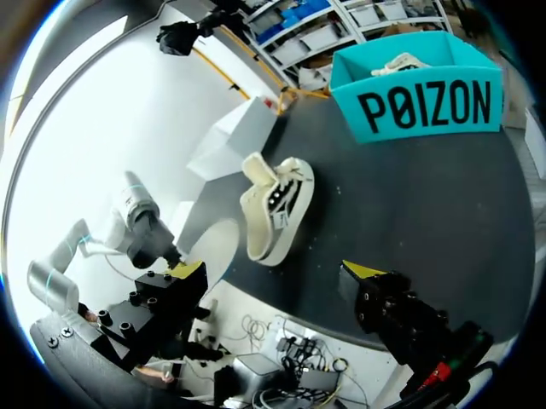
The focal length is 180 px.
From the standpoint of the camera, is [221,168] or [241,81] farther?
[241,81]

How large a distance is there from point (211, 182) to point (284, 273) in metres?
0.654

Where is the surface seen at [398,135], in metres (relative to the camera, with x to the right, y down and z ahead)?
(0.271, -0.143, 0.303)

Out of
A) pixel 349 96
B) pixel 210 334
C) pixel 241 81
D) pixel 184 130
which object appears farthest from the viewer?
pixel 241 81

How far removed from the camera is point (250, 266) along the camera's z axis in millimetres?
415

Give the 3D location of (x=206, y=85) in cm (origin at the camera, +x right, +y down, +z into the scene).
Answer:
(-78.7, -136.8, 169.5)

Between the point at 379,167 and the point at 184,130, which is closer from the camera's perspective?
the point at 379,167

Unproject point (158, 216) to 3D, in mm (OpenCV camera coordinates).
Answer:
(-270, 33, 360)

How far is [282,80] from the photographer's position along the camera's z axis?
7.034 feet

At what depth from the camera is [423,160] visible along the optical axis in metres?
0.252

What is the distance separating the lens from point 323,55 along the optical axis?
1.811 metres

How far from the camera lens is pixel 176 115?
4.856ft

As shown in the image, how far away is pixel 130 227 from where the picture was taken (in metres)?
0.310

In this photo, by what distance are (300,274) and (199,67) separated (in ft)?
7.793

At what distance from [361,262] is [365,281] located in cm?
22.6

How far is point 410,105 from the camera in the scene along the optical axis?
226 mm

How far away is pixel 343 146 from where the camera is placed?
41.1 centimetres

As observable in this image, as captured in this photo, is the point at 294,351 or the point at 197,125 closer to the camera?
the point at 294,351

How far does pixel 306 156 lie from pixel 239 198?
0.865ft

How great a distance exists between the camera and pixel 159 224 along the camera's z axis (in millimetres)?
322

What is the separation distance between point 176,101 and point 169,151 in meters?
0.557

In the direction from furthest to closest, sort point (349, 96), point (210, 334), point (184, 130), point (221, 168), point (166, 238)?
point (184, 130) > point (210, 334) > point (221, 168) > point (166, 238) > point (349, 96)

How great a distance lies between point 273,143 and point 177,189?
128.2 centimetres
